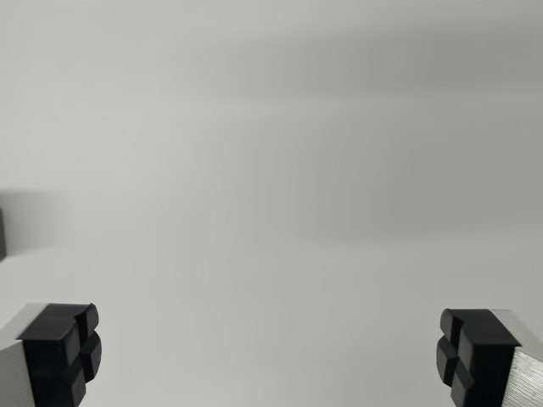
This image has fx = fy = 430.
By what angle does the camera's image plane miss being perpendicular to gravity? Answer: about 15 deg
